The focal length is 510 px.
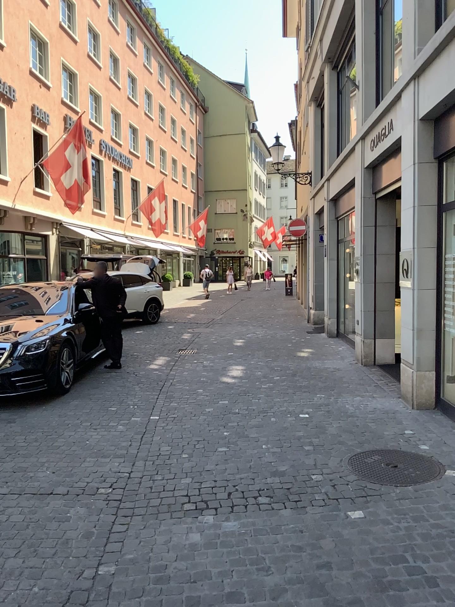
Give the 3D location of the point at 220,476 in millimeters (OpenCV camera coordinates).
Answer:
(-61, 1327, 3840)

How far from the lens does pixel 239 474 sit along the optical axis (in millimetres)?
3877

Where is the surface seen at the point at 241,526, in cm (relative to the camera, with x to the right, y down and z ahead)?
(8, 138, 310)

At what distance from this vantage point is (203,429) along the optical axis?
16.1 feet

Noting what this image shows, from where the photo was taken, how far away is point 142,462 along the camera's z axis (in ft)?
13.6

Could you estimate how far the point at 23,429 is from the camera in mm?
4910

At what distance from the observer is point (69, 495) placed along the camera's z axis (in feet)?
11.7

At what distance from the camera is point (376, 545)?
2.85 metres

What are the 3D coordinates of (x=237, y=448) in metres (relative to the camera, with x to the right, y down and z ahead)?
(0.07, 1.28, 4.41)

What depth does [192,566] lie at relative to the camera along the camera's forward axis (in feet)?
8.89

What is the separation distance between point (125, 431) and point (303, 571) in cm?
263

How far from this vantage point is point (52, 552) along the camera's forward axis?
2871mm

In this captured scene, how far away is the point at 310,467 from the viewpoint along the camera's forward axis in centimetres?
398

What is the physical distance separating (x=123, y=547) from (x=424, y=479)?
2173 millimetres
